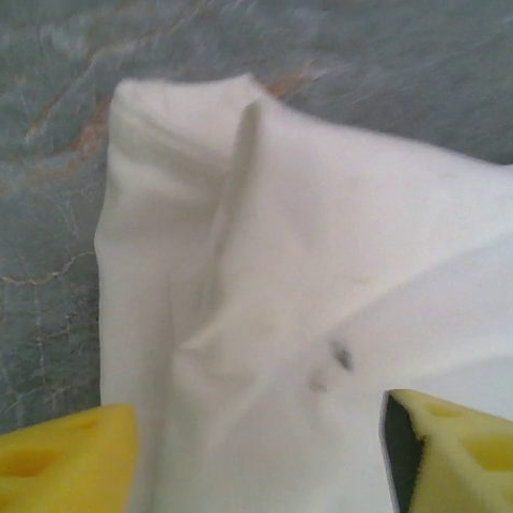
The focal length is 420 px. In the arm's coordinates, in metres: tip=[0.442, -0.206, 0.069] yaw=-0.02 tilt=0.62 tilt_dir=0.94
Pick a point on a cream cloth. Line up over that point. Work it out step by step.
Cream cloth: at (254, 271)
Where the gripper would land: (215, 377)
Gap right in the image ≈ 0.013 m
Gap up in the image ≈ 0.032 m
Image right, in the arm's axes = (cos(yaw), sin(yaw)) = (cos(-0.02), sin(-0.02)) = (1.000, -0.020)
Image up, in the arm's axes = (-sin(yaw), cos(yaw)) = (0.020, 1.000)
Move = gap right × image right + gap up × image up = 0.013 × (1.000, -0.020) + 0.032 × (0.020, 1.000) = (0.014, 0.032) m
New position = tip + move = (0.442, -0.206) + (0.014, 0.032) = (0.456, -0.174) m
Distance to move = √(0.014² + 0.032²) = 0.035 m
Lined up to begin with (within 0.02 m)? 0.035 ≥ 0.02, so no
